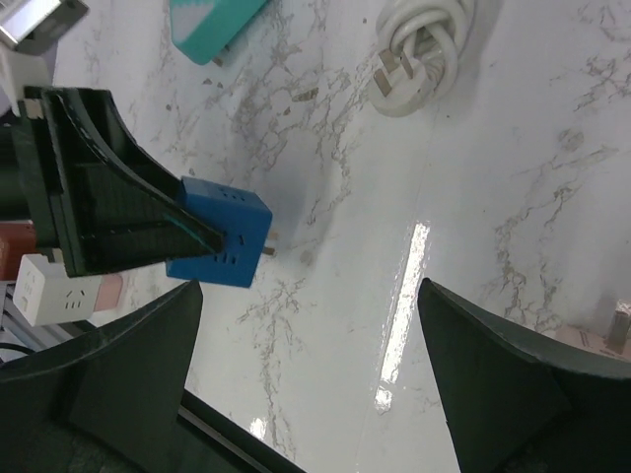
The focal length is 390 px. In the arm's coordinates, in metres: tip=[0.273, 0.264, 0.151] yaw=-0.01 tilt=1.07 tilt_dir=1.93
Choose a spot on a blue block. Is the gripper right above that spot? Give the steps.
Blue block: pixel (233, 211)
Spot straight below the gripper: (420, 281)
Error right in the image ≈ -0.095 m
Error up in the image ≈ 0.047 m
Image right, in the arm's axes = (cos(yaw), sin(yaw)) = (cos(-0.01), sin(-0.01)) = (1.000, -0.010)
Image up, in the arm's axes = (-sin(yaw), cos(yaw)) = (0.010, 1.000)
Move = error right * image right + error up * image up = -0.095 * (1.000, -0.010) + 0.047 * (0.010, 1.000) = (-0.095, 0.048) m
Target = tip + move = (0.273, 0.264) + (-0.095, 0.048) = (0.178, 0.312) m
Distance to move = sqrt((-0.095)^2 + 0.048^2) = 0.106 m
Lined up (within 0.02 m)? 0.106 >= 0.02, so no
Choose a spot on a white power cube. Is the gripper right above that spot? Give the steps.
White power cube: pixel (49, 298)
Spot straight below the gripper: (420, 281)
Error right in the image ≈ -0.359 m
Error up in the image ≈ -0.018 m
Image right, in the arm's axes = (cos(yaw), sin(yaw)) = (cos(-0.01), sin(-0.01)) = (1.000, -0.010)
Image up, in the arm's axes = (-sin(yaw), cos(yaw)) = (0.010, 1.000)
Move = error right * image right + error up * image up = -0.359 * (1.000, -0.010) + (-0.018) * (0.010, 1.000) = (-0.359, -0.014) m
Target = tip + move = (0.273, 0.264) + (-0.359, -0.014) = (-0.086, 0.250) m
Distance to move = sqrt((-0.359)^2 + (-0.014)^2) = 0.359 m
Lined up (within 0.02 m)? 0.359 >= 0.02, so no
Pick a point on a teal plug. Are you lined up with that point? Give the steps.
Teal plug: pixel (204, 25)
Spot straight below the gripper: (420, 281)
Error right in the image ≈ -0.159 m
Error up in the image ≈ 0.215 m
Image right, in the arm's axes = (cos(yaw), sin(yaw)) = (cos(-0.01), sin(-0.01)) = (1.000, -0.010)
Image up, in the arm's axes = (-sin(yaw), cos(yaw)) = (0.010, 1.000)
Move = error right * image right + error up * image up = -0.159 * (1.000, -0.010) + 0.215 * (0.010, 1.000) = (-0.157, 0.217) m
Target = tip + move = (0.273, 0.264) + (-0.157, 0.217) = (0.116, 0.481) m
Distance to move = sqrt((-0.157)^2 + 0.217^2) = 0.268 m
Lined up (within 0.02 m)? 0.268 >= 0.02, so no
